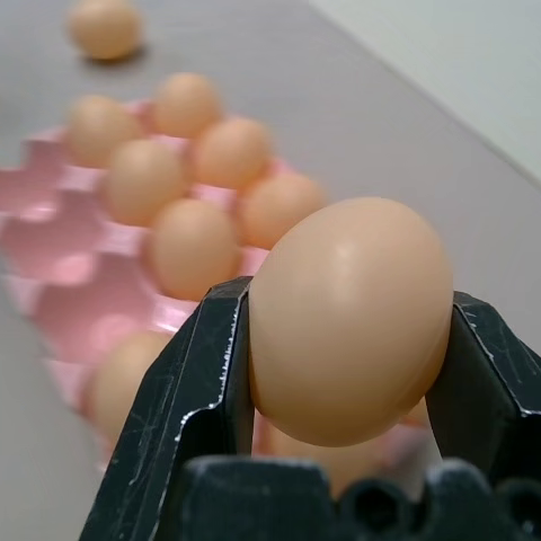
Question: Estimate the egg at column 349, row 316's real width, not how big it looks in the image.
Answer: About 34 mm, judging by the image.

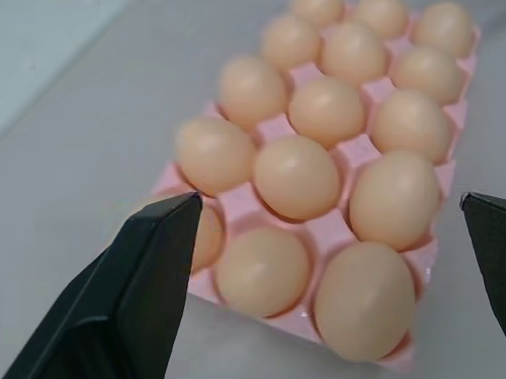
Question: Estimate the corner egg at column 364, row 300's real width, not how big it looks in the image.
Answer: About 38 mm, judging by the image.

